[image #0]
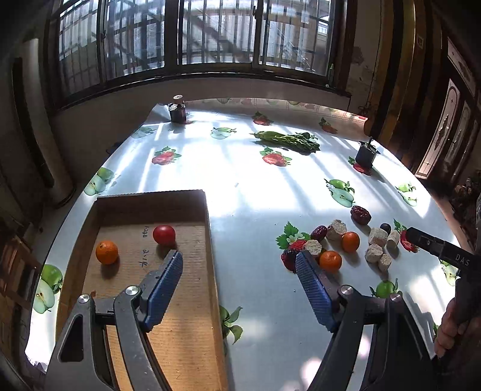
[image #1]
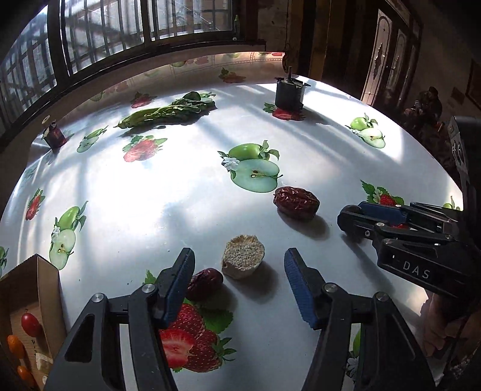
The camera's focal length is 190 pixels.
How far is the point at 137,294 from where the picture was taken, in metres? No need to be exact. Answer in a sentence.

It's roughly 0.07 metres from the lens.

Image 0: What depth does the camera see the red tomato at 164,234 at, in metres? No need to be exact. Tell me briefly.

Depth: 0.23 metres.

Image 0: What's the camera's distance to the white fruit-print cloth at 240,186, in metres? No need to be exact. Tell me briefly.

0.35 metres.

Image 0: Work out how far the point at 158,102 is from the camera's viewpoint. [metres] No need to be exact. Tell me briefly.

1.10 metres from the camera.

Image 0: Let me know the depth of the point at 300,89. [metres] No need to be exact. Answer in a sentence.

It's roughly 1.09 metres from the lens.

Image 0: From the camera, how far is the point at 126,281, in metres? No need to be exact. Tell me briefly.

Somewhere near 0.20 metres.

